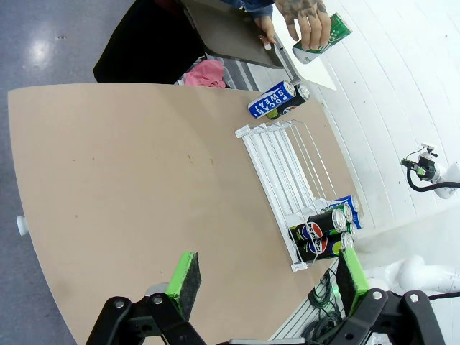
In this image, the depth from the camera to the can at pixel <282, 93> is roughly 25.1 inches.
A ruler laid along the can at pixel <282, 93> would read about 5.4 inches.
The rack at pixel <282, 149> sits 29.2 inches from the camera.
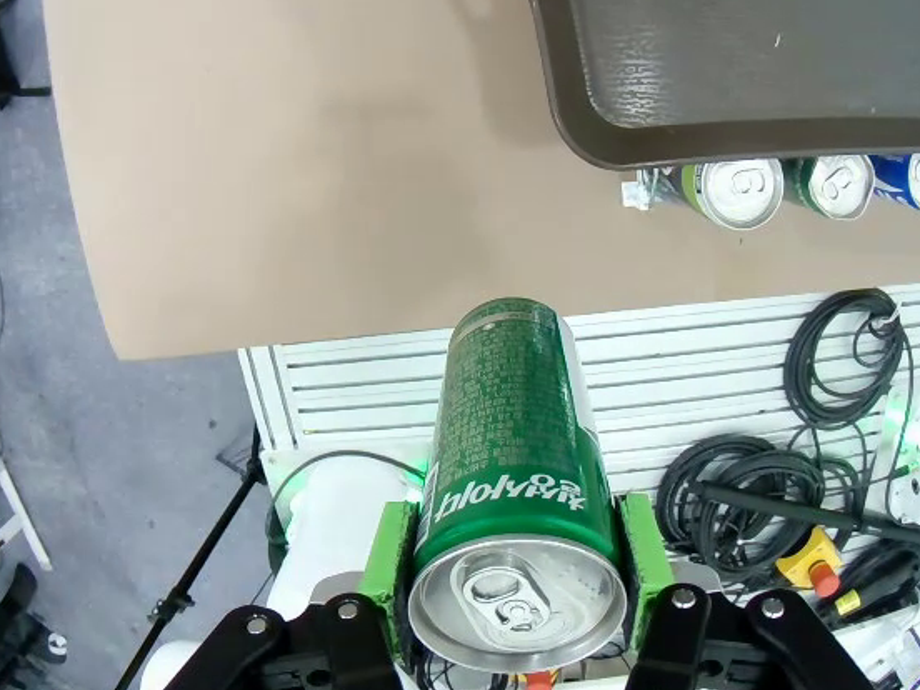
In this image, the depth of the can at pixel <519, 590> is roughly 4.6 inches.
